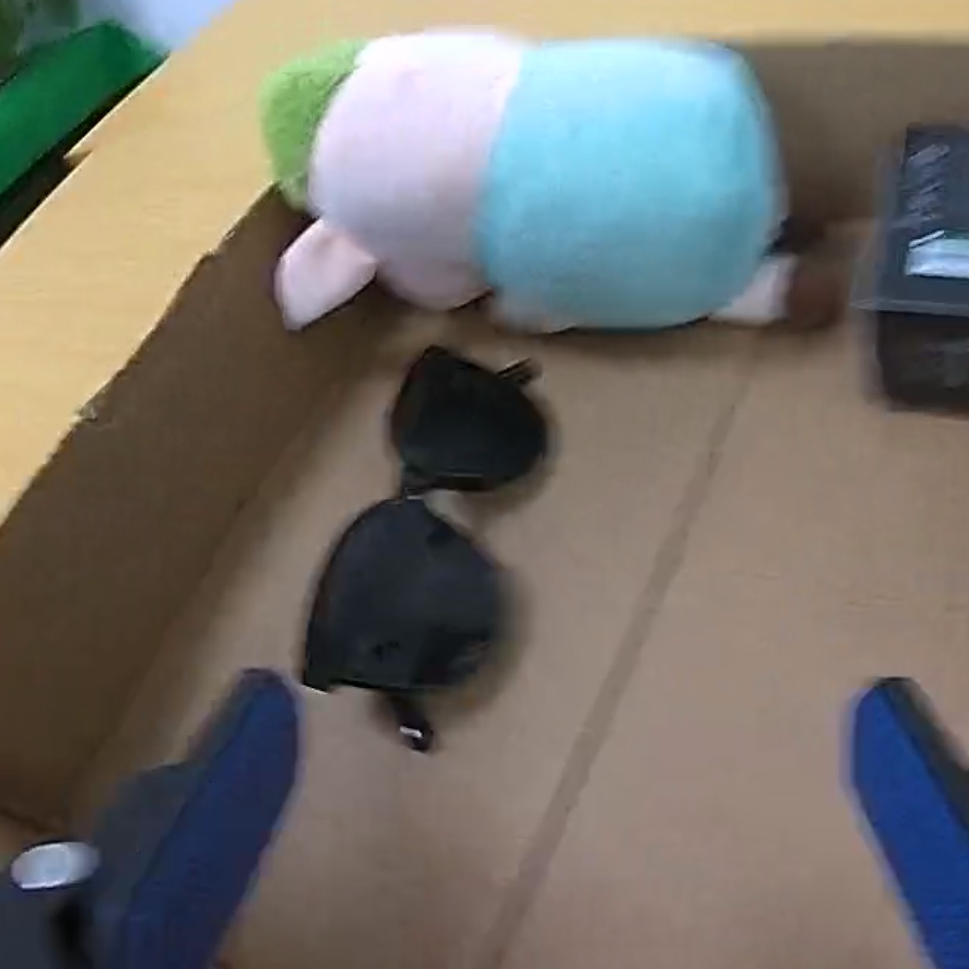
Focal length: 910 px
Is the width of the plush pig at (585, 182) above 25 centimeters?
no
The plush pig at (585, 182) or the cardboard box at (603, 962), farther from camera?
The plush pig, it's more distant.
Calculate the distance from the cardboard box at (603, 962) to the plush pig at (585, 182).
Somewhere around 23.1 centimeters.
